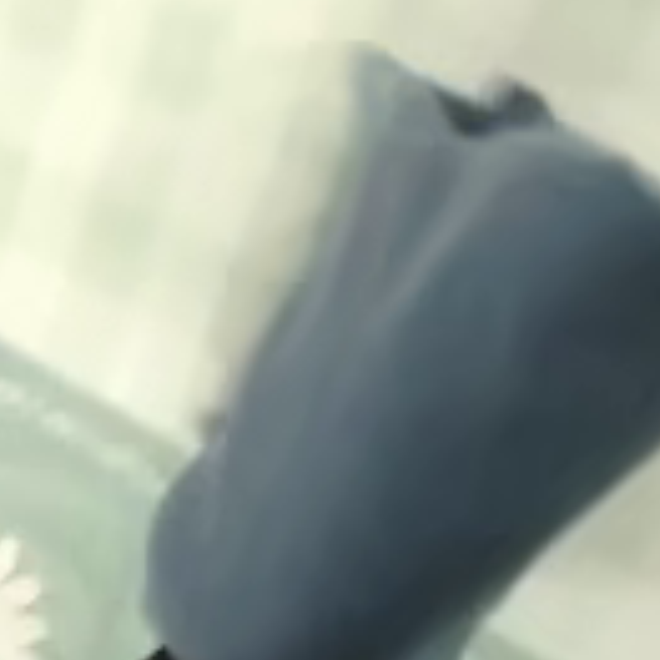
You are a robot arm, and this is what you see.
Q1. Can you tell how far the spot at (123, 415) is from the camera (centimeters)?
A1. Close to 49.0 cm.

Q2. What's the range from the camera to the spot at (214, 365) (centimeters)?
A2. That's 46.7 cm.

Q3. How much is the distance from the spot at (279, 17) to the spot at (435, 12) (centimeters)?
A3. Estimated: 6.6 cm.

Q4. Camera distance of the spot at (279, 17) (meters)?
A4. Maybe 0.450 m.

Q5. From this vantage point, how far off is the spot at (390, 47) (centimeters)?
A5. About 42.5 cm from the camera.

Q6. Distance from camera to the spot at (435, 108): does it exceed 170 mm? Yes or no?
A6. yes

